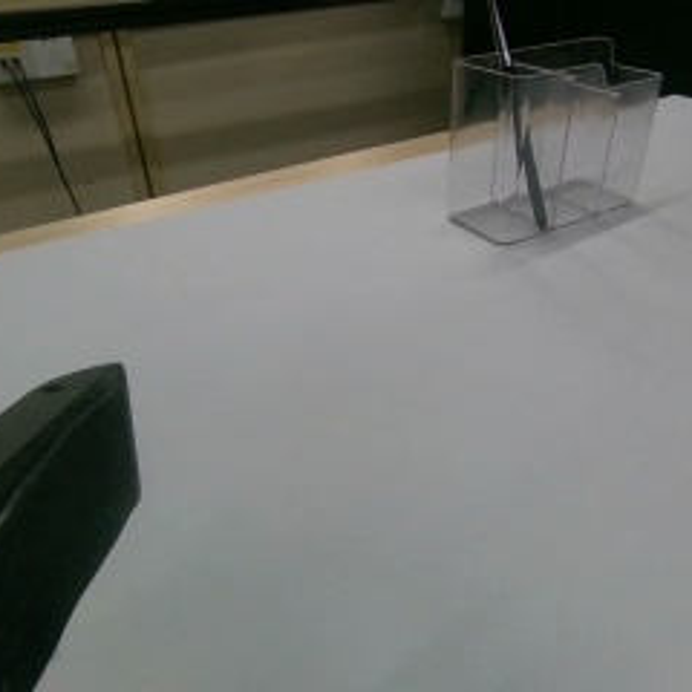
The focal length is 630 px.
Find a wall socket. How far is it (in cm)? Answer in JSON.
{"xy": [44, 53], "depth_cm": 124.4}
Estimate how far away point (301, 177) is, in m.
0.561
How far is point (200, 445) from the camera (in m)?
0.252
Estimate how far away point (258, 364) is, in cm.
29.5
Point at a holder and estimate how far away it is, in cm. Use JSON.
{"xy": [552, 116], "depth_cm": 35.4}
